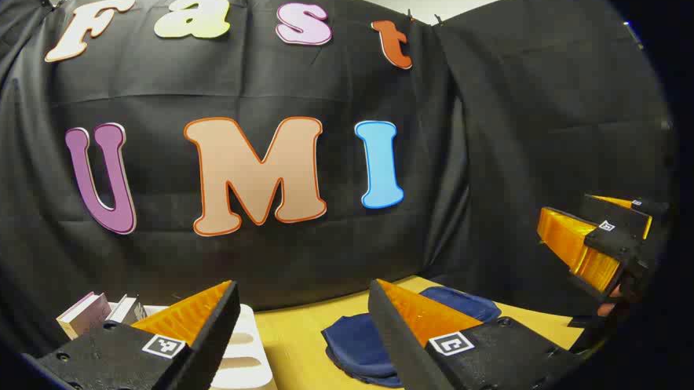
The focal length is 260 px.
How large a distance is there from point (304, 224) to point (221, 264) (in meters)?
0.257

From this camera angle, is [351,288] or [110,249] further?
[351,288]

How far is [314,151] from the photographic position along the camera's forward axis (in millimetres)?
655

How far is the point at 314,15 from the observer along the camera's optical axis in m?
0.667

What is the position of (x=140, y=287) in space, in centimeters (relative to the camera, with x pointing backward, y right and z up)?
(-48.7, -56.3, -32.3)

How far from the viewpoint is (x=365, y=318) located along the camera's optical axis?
544 mm

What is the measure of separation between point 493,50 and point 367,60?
647 millimetres

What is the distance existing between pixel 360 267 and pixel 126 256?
2.329 ft

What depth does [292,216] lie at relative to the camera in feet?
2.112

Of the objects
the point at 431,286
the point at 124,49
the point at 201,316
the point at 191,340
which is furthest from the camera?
the point at 431,286

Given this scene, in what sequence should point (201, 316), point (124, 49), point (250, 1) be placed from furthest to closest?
point (250, 1)
point (124, 49)
point (201, 316)

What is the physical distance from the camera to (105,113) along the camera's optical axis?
37.2 centimetres

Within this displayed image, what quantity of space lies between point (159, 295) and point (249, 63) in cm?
80.7

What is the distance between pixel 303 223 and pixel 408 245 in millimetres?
418

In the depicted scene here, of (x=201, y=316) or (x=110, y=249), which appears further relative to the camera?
(x=110, y=249)

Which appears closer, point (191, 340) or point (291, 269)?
point (191, 340)

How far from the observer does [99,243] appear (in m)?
0.412

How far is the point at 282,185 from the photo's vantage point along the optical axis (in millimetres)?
617

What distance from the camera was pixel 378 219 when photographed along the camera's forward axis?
0.802 metres

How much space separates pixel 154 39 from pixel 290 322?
3.335 ft

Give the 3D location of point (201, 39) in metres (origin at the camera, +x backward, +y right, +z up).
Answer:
(-0.489, -0.392, 0.500)

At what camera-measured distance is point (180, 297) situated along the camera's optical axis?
0.547 meters

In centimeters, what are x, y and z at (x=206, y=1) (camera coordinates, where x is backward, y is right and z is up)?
(-48.3, -42.2, 72.1)
